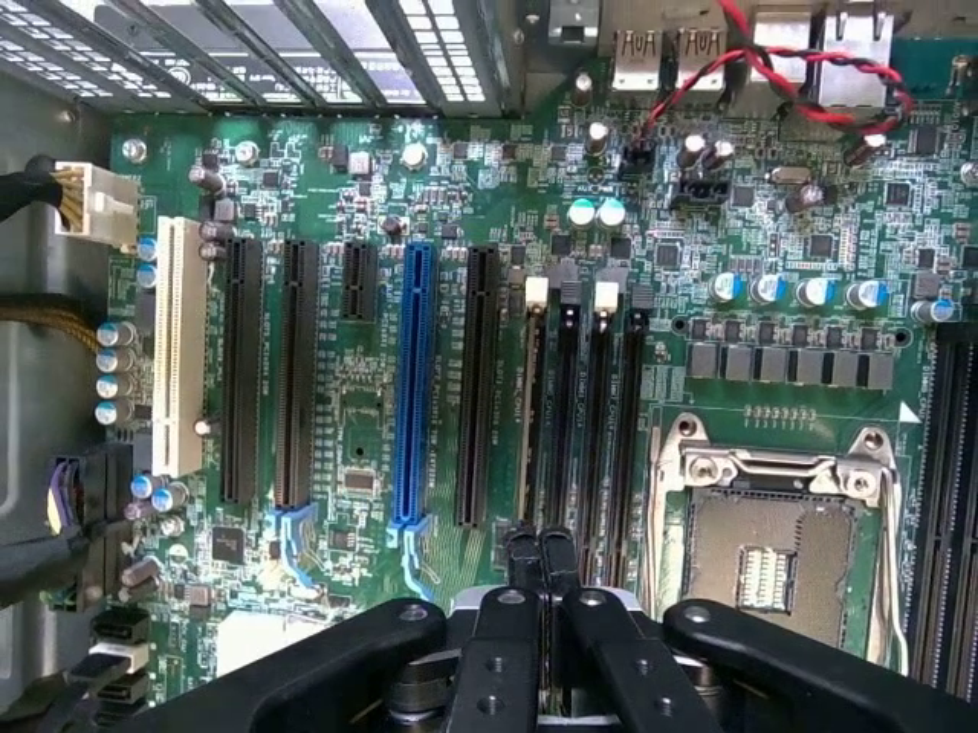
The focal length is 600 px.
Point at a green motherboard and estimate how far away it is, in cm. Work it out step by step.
Location: (708, 358)
Opposite edges: (204, 403), (931, 369)
Size in pixels = √((931 − 204)² + (403 − 369)²) = 728 px
Real size ≈ 23.8 cm
Distance = focal length × real size / size in pixels = 600 × 23.8 / 728 = 19.6 cm
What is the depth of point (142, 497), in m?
0.208
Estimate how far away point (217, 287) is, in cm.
20.7
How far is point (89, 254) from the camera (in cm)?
21.0
